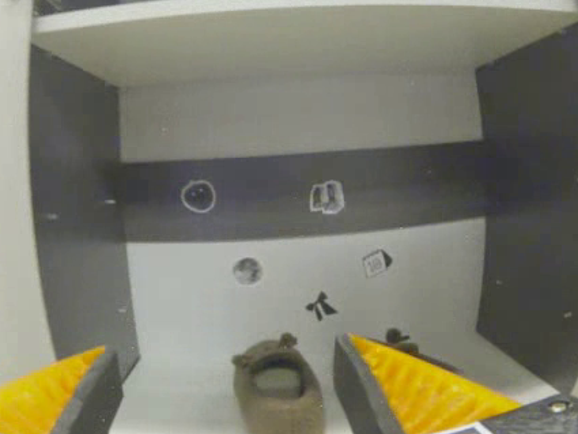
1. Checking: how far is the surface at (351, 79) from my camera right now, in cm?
Approximately 55.6 centimeters
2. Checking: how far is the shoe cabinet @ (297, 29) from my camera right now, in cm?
Approximately 33.1 centimeters
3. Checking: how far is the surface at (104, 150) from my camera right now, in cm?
Approximately 48.1 centimeters
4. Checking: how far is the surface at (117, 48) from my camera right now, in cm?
Approximately 33.3 centimeters
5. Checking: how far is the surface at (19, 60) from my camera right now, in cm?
Approximately 25.6 centimeters
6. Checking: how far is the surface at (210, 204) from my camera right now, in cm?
Approximately 56.6 centimeters
